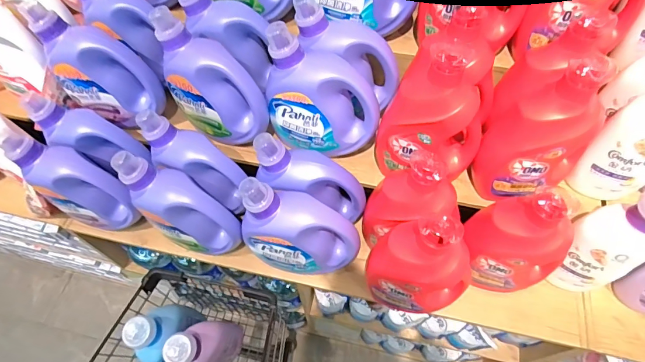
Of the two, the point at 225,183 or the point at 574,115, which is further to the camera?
the point at 225,183

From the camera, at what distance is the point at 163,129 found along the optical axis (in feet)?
2.638

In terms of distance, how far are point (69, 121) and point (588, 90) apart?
1.025 meters

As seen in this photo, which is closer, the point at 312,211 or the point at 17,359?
the point at 312,211

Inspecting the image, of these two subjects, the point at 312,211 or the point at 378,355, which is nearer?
the point at 312,211

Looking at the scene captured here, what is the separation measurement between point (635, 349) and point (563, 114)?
0.562m

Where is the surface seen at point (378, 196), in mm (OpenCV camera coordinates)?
(112, 31, 770)

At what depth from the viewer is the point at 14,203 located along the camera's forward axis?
1.188 m

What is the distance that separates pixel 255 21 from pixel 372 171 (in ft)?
1.382

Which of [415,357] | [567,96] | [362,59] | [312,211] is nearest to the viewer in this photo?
[567,96]

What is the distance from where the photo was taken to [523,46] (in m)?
0.795

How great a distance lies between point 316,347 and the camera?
61.21 inches

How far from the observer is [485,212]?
735 millimetres

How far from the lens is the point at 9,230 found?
1330 mm

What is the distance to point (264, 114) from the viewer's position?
83.1cm

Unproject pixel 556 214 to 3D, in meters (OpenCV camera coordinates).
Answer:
(0.378, 0.054, 0.628)

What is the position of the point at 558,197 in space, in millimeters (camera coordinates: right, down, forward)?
(371, 26, 610)

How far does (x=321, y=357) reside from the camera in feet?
5.041

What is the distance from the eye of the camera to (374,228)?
81.2cm

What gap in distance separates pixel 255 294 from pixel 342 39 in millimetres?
592

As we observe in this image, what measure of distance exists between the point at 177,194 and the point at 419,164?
1.537 feet

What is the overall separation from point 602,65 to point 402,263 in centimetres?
42.4

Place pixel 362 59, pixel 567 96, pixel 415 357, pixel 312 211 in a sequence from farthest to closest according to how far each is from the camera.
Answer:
1. pixel 415 357
2. pixel 362 59
3. pixel 312 211
4. pixel 567 96
